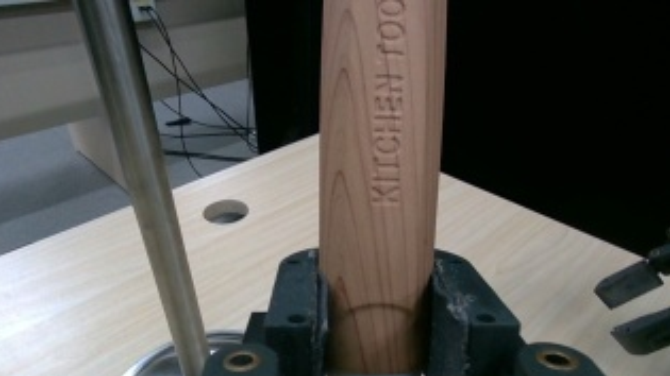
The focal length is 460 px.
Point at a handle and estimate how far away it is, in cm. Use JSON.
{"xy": [381, 35], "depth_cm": 8.5}
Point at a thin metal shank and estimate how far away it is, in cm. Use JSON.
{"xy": [126, 120], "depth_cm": 17.5}
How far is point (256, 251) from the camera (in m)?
0.467
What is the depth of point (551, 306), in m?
0.405
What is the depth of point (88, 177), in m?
1.987
